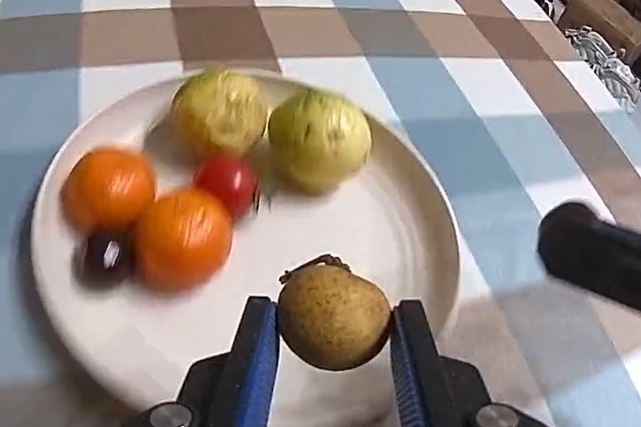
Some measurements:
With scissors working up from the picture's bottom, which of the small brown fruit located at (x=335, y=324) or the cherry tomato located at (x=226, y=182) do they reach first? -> the small brown fruit
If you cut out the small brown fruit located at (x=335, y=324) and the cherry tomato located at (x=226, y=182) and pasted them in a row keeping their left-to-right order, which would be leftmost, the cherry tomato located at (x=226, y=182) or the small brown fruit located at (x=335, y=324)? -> the cherry tomato
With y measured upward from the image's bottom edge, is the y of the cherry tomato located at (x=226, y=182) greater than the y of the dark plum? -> yes
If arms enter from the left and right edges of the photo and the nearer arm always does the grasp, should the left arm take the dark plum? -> yes
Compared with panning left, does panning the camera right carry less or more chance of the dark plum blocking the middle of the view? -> less
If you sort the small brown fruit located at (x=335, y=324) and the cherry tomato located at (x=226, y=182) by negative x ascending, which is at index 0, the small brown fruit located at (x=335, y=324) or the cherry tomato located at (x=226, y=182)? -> the small brown fruit
